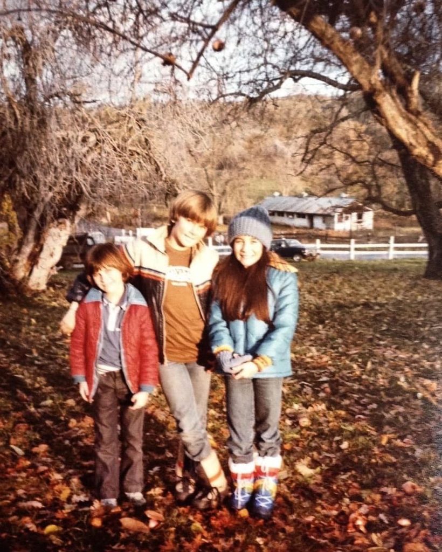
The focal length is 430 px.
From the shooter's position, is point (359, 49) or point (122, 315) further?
point (359, 49)

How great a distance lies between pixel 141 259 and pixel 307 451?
5.06 ft

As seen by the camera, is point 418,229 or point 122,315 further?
point 418,229

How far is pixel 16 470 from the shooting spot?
2.31 meters

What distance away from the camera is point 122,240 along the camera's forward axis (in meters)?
3.03

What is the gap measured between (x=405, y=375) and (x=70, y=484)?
2505 mm

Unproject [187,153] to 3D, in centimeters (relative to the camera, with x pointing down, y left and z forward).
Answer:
(-87, 24, 306)

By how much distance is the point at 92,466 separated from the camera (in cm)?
243

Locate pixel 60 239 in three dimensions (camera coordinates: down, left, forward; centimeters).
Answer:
(-27, 118, 315)

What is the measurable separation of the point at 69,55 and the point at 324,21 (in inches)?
61.7

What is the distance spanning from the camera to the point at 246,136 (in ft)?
9.94

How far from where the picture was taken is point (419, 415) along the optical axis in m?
2.86

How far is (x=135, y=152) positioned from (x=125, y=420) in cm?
192

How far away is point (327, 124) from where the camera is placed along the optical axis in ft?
10.1

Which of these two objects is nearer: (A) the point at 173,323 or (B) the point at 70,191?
(A) the point at 173,323

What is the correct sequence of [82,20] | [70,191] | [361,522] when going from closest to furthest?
[361,522] < [82,20] < [70,191]

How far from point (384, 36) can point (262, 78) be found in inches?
30.6

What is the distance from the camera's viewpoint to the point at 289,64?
9.36 feet

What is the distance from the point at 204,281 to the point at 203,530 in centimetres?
114

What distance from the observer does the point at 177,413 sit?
80.0 inches

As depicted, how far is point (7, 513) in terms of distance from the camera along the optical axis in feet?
6.55

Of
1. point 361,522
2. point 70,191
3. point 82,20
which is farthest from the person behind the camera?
point 70,191

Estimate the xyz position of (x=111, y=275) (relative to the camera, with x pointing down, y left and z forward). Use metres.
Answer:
(0.00, 0.49, 1.92)
